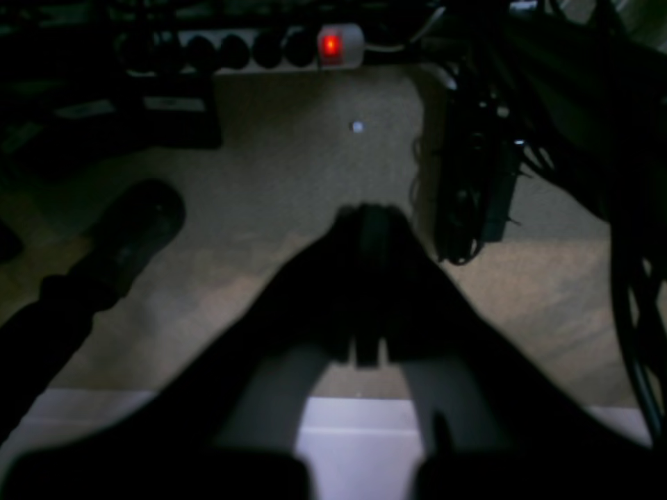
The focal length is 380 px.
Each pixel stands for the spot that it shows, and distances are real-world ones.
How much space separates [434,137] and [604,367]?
822mm

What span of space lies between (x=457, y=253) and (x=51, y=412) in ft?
4.156

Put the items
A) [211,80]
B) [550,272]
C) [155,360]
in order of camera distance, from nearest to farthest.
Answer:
[211,80] → [550,272] → [155,360]

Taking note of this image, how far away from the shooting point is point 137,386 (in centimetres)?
119.0

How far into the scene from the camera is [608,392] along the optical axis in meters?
1.015

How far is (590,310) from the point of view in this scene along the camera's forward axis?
2.780 feet

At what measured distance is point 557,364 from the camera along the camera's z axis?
96.2 centimetres

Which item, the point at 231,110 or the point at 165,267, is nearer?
the point at 231,110

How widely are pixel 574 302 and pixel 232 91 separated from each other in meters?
0.845

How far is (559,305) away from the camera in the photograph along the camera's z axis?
84.7 centimetres

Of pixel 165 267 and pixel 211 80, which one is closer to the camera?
pixel 211 80

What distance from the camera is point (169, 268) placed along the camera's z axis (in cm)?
87.7

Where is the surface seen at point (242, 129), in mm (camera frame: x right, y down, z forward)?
(-155, -207, 665)

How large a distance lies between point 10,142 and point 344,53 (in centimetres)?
63.6

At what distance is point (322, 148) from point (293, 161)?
0.059 metres

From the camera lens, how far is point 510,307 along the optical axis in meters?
0.862

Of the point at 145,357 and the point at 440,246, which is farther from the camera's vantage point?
the point at 145,357

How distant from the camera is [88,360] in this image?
113.3 centimetres

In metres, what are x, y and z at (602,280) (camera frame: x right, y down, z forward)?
(0.602, 0.069, 0.796)

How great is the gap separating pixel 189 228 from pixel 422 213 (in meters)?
0.478

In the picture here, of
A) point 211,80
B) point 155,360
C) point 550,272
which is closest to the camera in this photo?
point 211,80

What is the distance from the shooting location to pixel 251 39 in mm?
468

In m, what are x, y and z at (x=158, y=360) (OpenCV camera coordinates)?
(-0.488, 0.310, 1.097)
